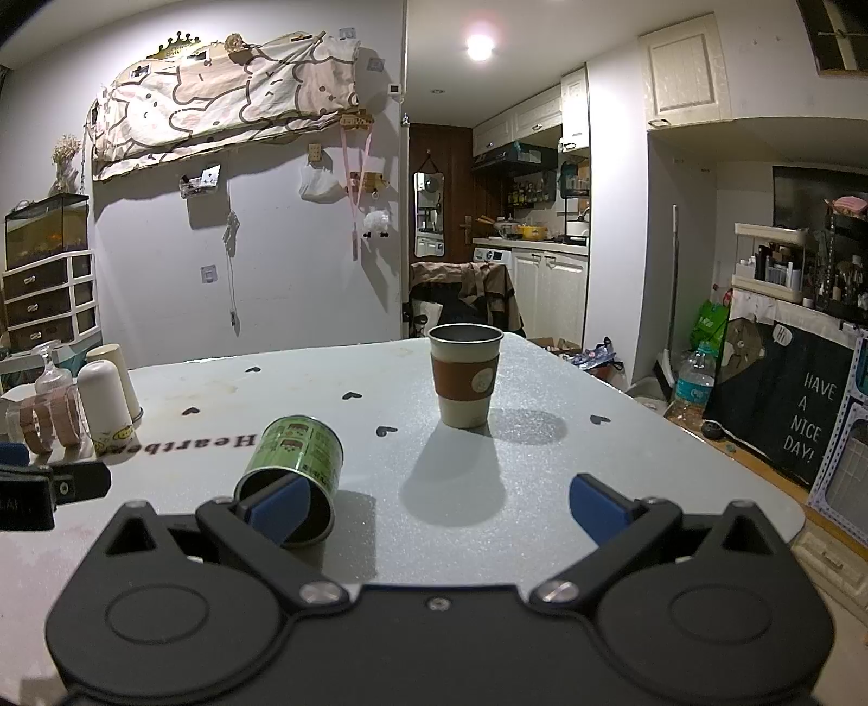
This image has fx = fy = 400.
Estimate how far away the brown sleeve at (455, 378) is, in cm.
43.3
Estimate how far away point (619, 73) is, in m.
1.373
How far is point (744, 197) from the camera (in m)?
1.403
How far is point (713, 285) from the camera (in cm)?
170.8
